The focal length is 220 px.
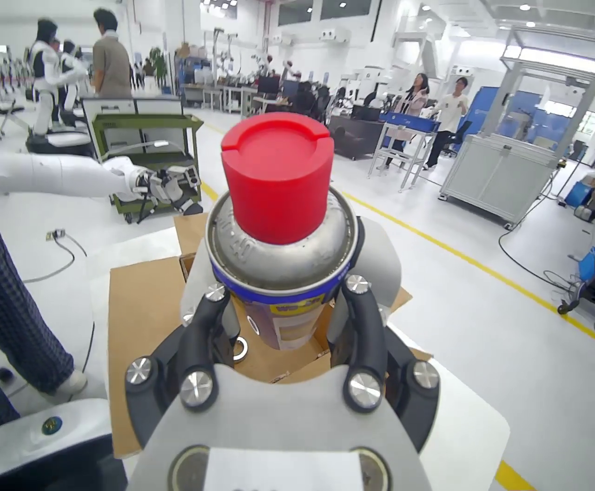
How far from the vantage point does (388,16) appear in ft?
15.033

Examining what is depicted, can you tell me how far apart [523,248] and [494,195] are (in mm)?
694

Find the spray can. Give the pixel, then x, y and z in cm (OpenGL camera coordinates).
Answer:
[278,261], at (-0.3, -0.9, -8.3)

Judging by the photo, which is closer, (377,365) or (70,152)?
(377,365)

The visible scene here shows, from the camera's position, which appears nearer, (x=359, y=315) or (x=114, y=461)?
(x=359, y=315)

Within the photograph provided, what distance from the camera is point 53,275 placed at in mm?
1340

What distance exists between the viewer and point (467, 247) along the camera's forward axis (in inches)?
82.39

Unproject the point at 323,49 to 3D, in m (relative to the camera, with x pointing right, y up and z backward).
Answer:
(1.008, 4.941, -5.593)

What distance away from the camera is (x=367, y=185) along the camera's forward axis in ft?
10.214

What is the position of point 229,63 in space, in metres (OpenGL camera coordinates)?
(-1.350, 4.233, -5.236)

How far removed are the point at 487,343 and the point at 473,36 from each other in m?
6.450

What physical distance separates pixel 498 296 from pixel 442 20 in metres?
6.267

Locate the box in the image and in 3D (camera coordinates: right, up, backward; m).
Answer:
[139, 302], at (-0.240, -0.107, -0.364)

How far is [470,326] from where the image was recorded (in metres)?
1.343

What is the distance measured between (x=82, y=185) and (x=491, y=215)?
3.946 m

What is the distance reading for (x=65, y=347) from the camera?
1.021 metres

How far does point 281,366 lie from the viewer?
457 mm

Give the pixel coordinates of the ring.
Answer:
[241,349]

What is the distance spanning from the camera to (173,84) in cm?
495.9

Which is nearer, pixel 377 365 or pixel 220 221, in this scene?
pixel 377 365
